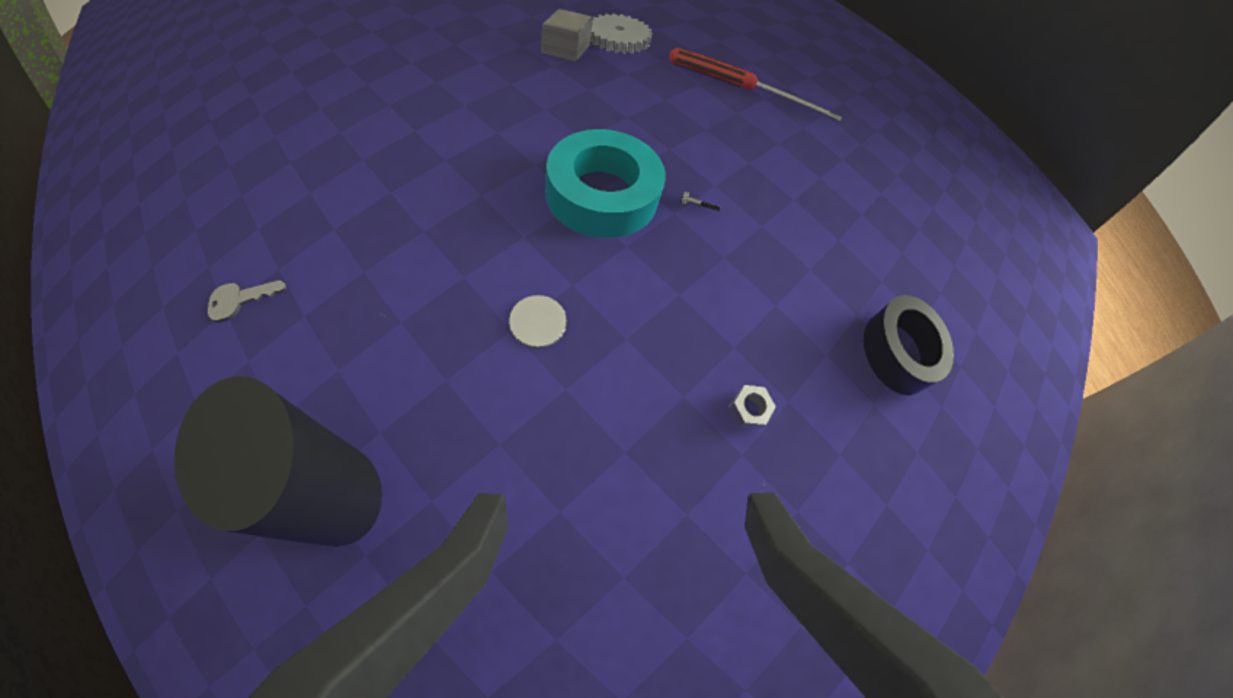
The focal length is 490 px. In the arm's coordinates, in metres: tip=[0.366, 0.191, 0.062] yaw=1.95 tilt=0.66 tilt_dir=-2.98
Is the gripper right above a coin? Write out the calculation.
Coin: pixel (537, 322)
Where the gripper would land if it went straight down: (607, 524)
Gap right in the image ≈ -0.030 m
Gap up in the image ≈ 0.082 m
Image right, in the arm's axes = (cos(yaw), sin(yaw)) = (cos(1.95), sin(1.95)) = (-0.370, 0.929)
Image up, in the arm's axes = (-sin(yaw), cos(yaw)) = (-0.929, -0.370)
Move = gap right · image right + gap up · image up = -0.030 · (-0.370, 0.929) + 0.082 · (-0.929, -0.370) = (-0.065, -0.058) m
Goal = tip + move = (0.366, 0.191) + (-0.065, -0.058) = (0.301, 0.133) m
Distance to move = √((-0.065)² + (-0.058)²) = 0.087 m
Lined up (within 0.02 m)? 0.087 ≥ 0.02, so no
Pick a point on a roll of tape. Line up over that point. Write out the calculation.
Roll of tape: pixel (598, 205)
Where the gripper would land if it went straight down: (607, 524)
Gap right in the image ≈ -0.007 m
Gap up in the image ≈ 0.133 m
Image right, in the arm's axes = (cos(yaw), sin(yaw)) = (cos(1.95), sin(1.95)) = (-0.370, 0.929)
Image up, in the arm's axes = (-sin(yaw), cos(yaw)) = (-0.929, -0.370)
Move = gap right · image right + gap up · image up = -0.007 · (-0.370, 0.929) + 0.133 · (-0.929, -0.370) = (-0.121, -0.056) m
Goal = tip + move = (0.366, 0.191) + (-0.121, -0.056) = (0.245, 0.135) m
Distance to move = √((-0.121)² + (-0.056)²) = 0.133 m
Lined up already (within 0.02 m)? 0.133 ≥ 0.02, so no
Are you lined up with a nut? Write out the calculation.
Nut: pixel (758, 400)
Where the gripper would land if it went straight down: (607, 524)
Gap right in the image ≈ 0.064 m
Gap up in the image ≈ 0.051 m
Image right, in the arm's axes = (cos(yaw), sin(yaw)) = (cos(1.95), sin(1.95)) = (-0.370, 0.929)
Image up, in the arm's axes = (-sin(yaw), cos(yaw)) = (-0.929, -0.370)
Move = gap right · image right + gap up · image up = 0.064 · (-0.370, 0.929) + 0.051 · (-0.929, -0.370) = (-0.071, 0.041) m
Goal = tip + move = (0.366, 0.191) + (-0.071, 0.041) = (0.295, 0.232) m
Distance to move = √((-0.071)² + 0.041²) = 0.082 m
Lined up (within 0.02 m)? 0.082 ≥ 0.02, so no
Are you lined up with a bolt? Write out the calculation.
Bolt: pixel (697, 202)
Where the gripper would land if it went straight down: (607, 524)
Gap right in the image ≈ 0.045 m
Gap up in the image ≈ 0.155 m
Image right, in the arm's axes = (cos(yaw), sin(yaw)) = (cos(1.95), sin(1.95)) = (-0.370, 0.929)
Image up, in the arm's axes = (-sin(yaw), cos(yaw)) = (-0.929, -0.370)
Move = gap right · image right + gap up · image up = 0.045 · (-0.370, 0.929) + 0.155 · (-0.929, -0.370) = (-0.161, -0.016) m
Goal = tip + move = (0.366, 0.191) + (-0.161, -0.016) = (0.205, 0.175) m
Distance to move = √((-0.161)² + (-0.016)²) = 0.162 m
Lined up (within 0.02 m)? 0.162 ≥ 0.02, so no
